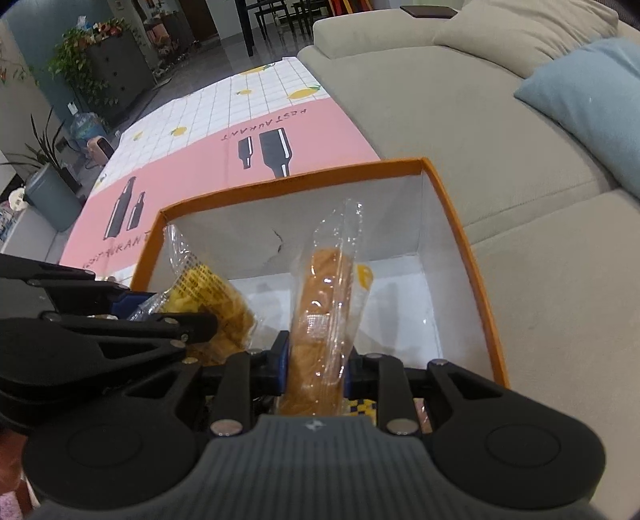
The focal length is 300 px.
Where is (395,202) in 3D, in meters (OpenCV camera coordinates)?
(0.060, -0.052, 0.221)

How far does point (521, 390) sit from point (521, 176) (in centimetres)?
26.8

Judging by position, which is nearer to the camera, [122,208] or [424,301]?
[424,301]

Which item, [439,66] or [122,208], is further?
[439,66]

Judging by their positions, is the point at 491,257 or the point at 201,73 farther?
the point at 201,73

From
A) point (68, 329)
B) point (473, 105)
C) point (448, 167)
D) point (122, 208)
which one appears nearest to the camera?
point (68, 329)

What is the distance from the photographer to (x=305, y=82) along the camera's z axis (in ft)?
1.985

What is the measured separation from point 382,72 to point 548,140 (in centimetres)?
40.1

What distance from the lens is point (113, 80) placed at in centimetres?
200.6

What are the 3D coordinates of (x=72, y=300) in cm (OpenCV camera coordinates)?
(-13.2, 1.6, 12.1)

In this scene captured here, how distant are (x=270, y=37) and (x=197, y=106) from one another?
11.215 ft

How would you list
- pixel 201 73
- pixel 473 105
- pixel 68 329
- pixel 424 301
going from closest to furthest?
1. pixel 68 329
2. pixel 424 301
3. pixel 473 105
4. pixel 201 73

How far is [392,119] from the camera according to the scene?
43.3 cm

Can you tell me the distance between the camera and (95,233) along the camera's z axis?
449 millimetres

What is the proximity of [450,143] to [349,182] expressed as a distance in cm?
26.0

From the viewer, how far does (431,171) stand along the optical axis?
18.2 centimetres

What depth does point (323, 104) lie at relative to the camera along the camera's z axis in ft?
1.675

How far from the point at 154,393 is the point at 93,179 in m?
2.304

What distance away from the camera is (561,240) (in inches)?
9.78

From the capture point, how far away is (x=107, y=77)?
188.0 cm

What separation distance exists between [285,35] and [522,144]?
3849mm

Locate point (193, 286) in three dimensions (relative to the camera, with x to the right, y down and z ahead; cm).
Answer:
(-7.9, 1.0, 18.1)

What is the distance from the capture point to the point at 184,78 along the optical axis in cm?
263.4
